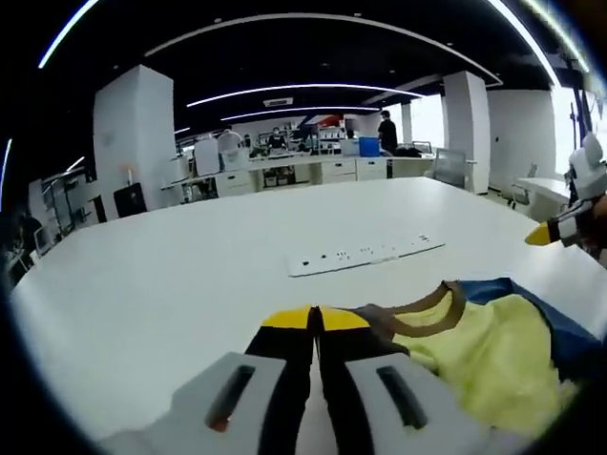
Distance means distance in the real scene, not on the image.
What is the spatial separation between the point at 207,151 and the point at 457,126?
437.7 cm

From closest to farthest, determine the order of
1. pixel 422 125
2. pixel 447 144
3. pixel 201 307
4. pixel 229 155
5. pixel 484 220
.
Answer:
pixel 201 307 < pixel 484 220 < pixel 229 155 < pixel 447 144 < pixel 422 125

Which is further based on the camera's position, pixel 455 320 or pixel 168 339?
pixel 168 339

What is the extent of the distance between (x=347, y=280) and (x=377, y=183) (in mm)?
631

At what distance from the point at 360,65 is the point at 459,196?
4379 mm

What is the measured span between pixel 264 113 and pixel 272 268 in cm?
600.5

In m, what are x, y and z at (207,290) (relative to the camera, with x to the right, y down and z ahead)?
(-0.153, 0.100, 0.284)

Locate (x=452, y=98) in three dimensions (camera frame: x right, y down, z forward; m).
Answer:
(2.995, -2.612, 2.592)

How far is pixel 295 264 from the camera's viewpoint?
32.3cm

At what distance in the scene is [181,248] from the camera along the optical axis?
1.375 ft

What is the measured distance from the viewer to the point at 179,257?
384 mm

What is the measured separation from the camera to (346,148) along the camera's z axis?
2.528 m

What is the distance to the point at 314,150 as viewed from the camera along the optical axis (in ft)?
15.956

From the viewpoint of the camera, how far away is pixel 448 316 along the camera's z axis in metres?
0.164

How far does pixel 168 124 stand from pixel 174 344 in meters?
3.309

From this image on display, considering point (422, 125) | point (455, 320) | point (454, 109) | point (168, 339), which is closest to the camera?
point (455, 320)

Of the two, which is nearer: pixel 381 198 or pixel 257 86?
pixel 381 198

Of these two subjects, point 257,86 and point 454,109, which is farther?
point 257,86

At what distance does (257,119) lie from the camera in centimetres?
524.4

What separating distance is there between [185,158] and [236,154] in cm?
69.6

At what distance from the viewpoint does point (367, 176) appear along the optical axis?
215.8 centimetres

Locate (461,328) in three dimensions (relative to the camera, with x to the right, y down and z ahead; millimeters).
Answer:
(164, 108, 142)

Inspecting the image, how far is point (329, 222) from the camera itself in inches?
18.15
